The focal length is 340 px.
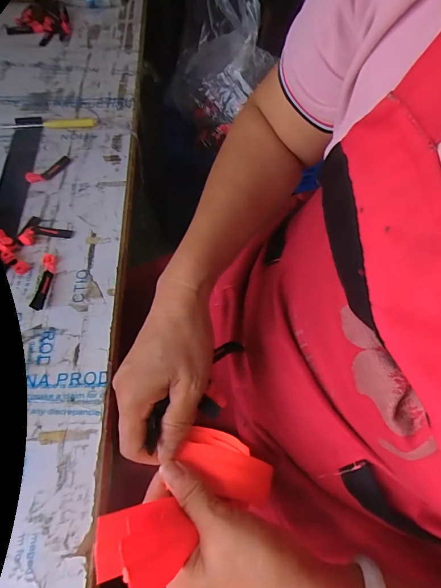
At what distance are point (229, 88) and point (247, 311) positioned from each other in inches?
20.98

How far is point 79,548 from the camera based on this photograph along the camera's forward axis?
264mm

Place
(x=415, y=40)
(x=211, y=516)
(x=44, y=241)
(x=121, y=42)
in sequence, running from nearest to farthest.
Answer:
(x=415, y=40), (x=211, y=516), (x=44, y=241), (x=121, y=42)

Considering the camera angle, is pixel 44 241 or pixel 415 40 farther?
pixel 44 241

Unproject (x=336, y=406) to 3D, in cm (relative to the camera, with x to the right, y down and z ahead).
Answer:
(8.9, 8.6, 26.3)

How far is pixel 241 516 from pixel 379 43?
0.277 m

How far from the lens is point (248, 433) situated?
1.160ft

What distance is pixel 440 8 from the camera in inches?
5.73

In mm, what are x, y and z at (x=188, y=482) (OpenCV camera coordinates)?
(-22, 132, 239)

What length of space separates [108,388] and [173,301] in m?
0.132

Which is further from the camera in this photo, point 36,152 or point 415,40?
point 36,152

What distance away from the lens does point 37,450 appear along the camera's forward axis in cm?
29.8

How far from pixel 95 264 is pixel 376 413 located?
32.2 cm

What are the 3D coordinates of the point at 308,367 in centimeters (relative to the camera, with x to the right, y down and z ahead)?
(7.2, 6.0, 28.0)

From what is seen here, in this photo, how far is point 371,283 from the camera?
17.6 centimetres

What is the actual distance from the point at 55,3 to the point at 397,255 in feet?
2.727

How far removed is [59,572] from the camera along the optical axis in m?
0.257

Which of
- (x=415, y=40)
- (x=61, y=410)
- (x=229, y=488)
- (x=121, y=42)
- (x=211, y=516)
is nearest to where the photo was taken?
(x=415, y=40)

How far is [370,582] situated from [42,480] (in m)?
0.254

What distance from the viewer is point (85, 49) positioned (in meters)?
0.622

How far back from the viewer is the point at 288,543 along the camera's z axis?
0.221 meters

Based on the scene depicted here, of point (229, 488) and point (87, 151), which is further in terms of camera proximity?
point (87, 151)

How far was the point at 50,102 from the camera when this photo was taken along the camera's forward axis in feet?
1.766
